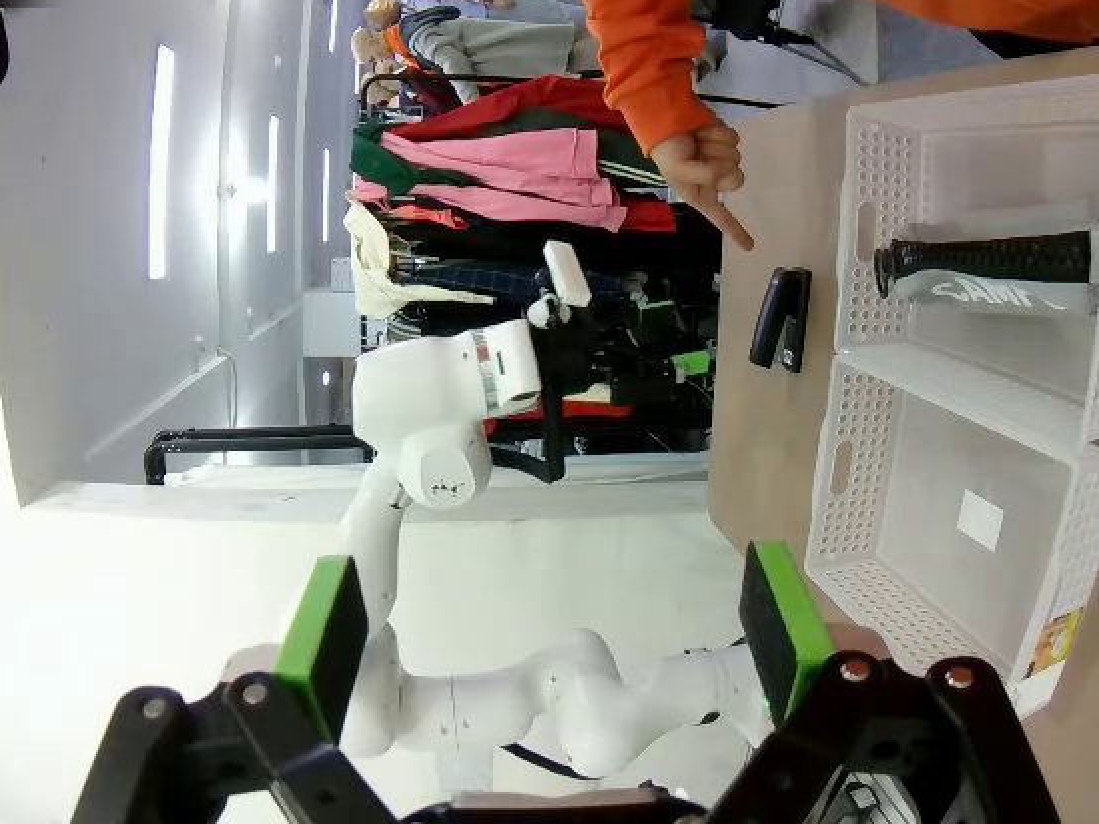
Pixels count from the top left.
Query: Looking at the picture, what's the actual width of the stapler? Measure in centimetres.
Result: 5.5
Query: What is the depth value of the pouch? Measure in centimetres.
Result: 38.9
